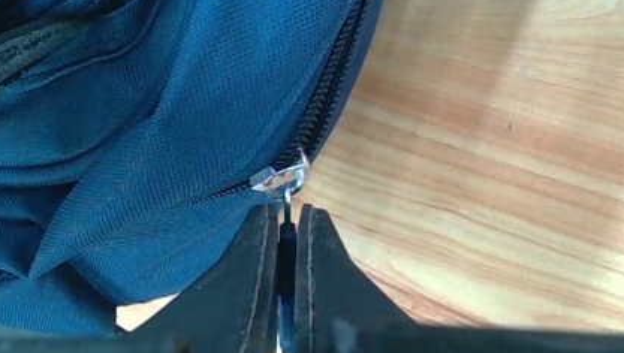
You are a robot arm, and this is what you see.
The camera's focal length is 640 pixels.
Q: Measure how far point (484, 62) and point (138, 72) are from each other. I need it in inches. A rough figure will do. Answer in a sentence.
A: As the crow flies, point (484, 62) to point (138, 72) is 4 in.
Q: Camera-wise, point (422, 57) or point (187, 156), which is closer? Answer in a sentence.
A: Between point (422, 57) and point (187, 156), the one more in the foreground is point (187, 156).
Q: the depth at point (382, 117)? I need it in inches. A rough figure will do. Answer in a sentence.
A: The scene depth at point (382, 117) is 8 in.
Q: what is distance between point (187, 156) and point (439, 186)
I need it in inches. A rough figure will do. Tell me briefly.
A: Straight-line distance, point (187, 156) to point (439, 186): 3 in.
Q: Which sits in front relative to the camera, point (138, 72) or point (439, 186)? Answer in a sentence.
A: When point (138, 72) and point (439, 186) are compared by distance to the camera, the closer is point (138, 72).
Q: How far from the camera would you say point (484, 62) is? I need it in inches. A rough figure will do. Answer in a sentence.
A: Point (484, 62) is at a depth of 7 in.
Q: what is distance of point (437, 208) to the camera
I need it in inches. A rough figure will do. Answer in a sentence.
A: The distance from the camera to point (437, 208) is 8 in.
